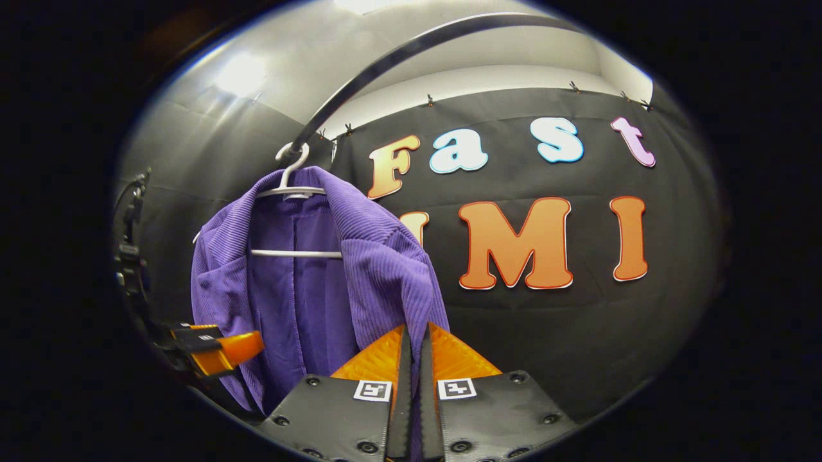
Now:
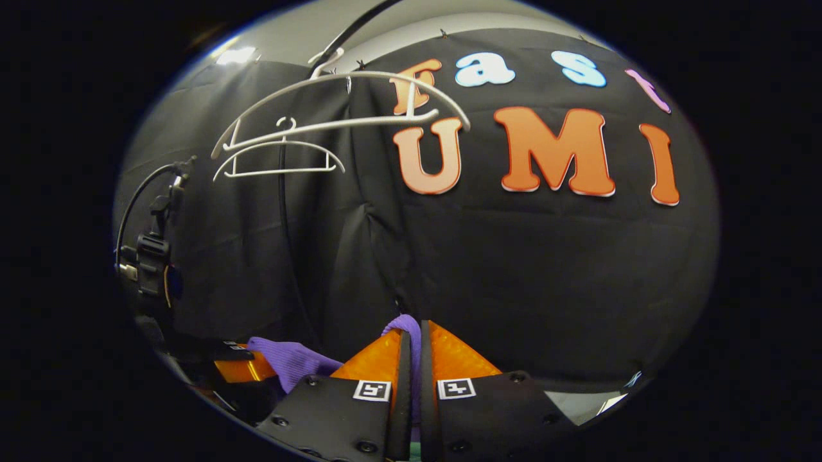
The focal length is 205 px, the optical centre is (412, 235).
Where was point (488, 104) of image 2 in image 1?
[456, 196]
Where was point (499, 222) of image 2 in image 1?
[455, 316]
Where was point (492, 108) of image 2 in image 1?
[459, 202]
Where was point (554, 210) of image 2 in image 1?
[509, 305]
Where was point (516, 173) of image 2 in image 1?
[474, 273]
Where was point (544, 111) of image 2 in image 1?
[509, 205]
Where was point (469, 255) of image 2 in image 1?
hidden
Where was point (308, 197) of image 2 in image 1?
hidden
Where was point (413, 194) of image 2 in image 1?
hidden
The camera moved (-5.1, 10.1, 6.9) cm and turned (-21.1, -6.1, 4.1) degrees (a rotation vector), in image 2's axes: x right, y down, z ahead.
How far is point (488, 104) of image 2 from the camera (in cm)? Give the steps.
Match in image 1: (456, 196)
Lens distortion: too large to triangulate
Depth ≈ 53.8 cm
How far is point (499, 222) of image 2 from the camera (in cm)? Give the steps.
Match in image 1: (455, 316)
Lens distortion: too large to triangulate
Depth ≈ 64.1 cm
